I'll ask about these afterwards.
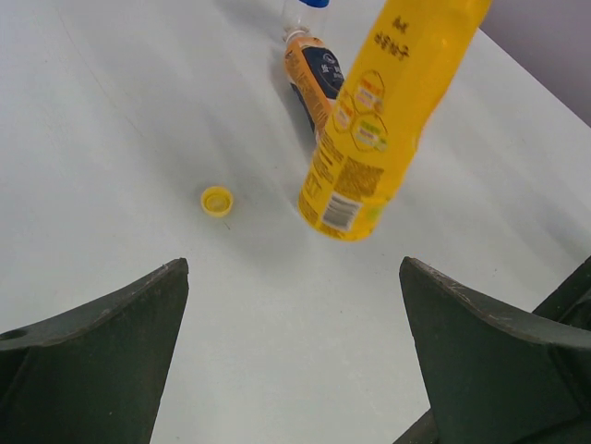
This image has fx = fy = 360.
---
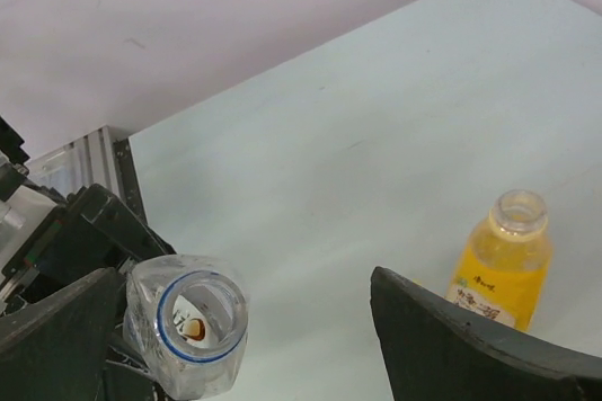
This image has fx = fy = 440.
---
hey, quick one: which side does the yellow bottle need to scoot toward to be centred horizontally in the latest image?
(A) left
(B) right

(A)

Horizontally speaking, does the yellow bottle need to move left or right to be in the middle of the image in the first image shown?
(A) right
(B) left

(B)

